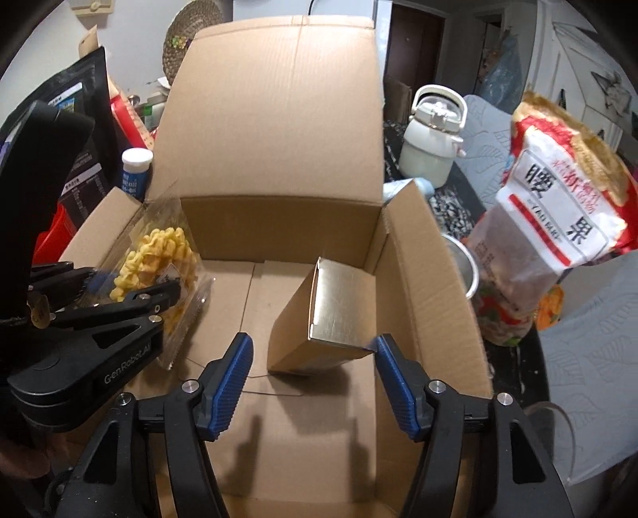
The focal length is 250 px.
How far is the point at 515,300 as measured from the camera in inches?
6.35

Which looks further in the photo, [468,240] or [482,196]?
[482,196]

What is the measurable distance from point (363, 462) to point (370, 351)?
0.378 ft

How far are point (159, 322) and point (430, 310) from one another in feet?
0.46

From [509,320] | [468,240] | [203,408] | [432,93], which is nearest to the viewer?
[203,408]

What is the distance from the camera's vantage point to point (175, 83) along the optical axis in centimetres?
18.0

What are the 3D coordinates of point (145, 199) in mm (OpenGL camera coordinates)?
(-169, 73, -195)

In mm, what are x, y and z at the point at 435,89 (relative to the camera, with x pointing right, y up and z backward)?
(211, 319, -301)

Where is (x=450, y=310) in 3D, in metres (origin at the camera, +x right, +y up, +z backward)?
(0.069, -0.020, -0.110)

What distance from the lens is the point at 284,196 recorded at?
0.655ft

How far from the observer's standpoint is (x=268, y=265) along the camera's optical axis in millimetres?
256

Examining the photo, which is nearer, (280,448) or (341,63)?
(280,448)

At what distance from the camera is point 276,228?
22.5 centimetres

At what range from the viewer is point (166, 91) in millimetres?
348

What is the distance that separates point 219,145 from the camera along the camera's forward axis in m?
0.19

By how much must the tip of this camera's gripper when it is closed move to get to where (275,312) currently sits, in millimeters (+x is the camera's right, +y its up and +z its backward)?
(-37, -1, -96)

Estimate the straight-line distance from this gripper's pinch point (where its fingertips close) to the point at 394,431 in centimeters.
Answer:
8.5

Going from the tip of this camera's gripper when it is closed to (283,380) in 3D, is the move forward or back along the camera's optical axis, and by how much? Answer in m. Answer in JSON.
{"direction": "forward", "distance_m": 0.056}

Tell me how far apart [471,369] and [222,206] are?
0.716 ft

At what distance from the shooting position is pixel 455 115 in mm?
291

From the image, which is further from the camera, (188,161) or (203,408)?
(188,161)

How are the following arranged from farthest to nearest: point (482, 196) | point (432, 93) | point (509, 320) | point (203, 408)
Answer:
point (482, 196) > point (432, 93) > point (509, 320) > point (203, 408)

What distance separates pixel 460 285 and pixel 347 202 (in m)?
0.12

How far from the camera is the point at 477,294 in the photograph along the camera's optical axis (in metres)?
0.20

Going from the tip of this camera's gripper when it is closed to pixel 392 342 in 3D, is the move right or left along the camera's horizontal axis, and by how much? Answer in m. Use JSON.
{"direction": "right", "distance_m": 0.034}

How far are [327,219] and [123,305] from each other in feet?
0.57

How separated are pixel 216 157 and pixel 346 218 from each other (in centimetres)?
13.1
